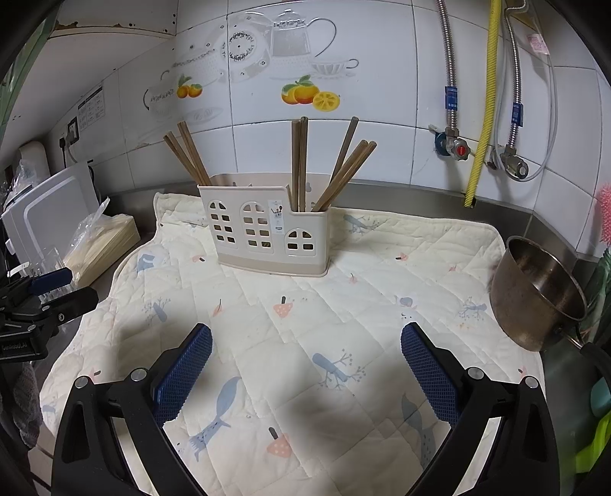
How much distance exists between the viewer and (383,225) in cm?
40.1

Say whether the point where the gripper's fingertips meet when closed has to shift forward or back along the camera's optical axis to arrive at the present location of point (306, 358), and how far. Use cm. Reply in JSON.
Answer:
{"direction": "forward", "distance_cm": 11.5}

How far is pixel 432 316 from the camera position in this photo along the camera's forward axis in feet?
0.915

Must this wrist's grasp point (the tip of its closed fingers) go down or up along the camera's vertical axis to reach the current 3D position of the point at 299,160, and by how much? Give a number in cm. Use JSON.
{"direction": "up", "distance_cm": 13.7}

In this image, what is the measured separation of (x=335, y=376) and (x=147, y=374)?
0.203 metres

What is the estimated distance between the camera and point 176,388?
2.62 inches

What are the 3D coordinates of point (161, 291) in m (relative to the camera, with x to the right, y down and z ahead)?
(-0.236, 0.052, 0.332)

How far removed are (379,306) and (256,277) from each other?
0.625ft

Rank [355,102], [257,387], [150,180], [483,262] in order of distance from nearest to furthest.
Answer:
[257,387] → [355,102] → [483,262] → [150,180]

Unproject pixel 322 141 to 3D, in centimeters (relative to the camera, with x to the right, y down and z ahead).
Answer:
(3.1, -20.5, 37.3)

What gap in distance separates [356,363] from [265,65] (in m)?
0.471

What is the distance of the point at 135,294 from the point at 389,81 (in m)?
0.556

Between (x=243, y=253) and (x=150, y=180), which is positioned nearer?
(x=243, y=253)

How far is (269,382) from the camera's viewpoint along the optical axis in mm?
220

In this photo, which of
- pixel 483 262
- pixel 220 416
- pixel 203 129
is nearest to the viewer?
pixel 220 416

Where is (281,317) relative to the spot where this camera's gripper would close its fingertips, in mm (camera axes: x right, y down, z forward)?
(-31, 38, 165)

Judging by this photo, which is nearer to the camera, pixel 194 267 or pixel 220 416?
pixel 220 416

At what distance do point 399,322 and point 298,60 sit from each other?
43.7cm

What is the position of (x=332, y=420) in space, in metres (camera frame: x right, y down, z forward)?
(0.026, 0.152, 0.183)

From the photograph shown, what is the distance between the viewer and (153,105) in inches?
13.99

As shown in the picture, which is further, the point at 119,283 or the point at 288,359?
the point at 119,283

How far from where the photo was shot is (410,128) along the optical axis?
32.6 cm

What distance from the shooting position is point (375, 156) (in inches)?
14.55

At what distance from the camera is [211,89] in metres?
0.334

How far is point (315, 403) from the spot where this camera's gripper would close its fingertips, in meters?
0.126

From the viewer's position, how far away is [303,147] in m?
0.209

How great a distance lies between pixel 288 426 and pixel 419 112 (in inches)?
18.58
